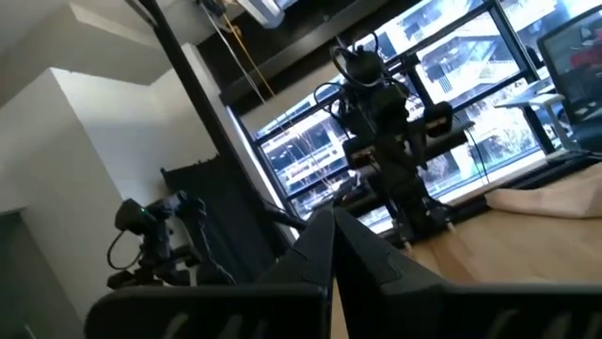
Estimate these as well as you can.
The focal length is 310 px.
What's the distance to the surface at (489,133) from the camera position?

322 cm.

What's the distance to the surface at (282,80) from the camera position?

359 cm.

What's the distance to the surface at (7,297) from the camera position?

240 cm.

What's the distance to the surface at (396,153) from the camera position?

51 cm.

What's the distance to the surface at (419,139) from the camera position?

51 cm.

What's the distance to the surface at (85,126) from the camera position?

248 cm.

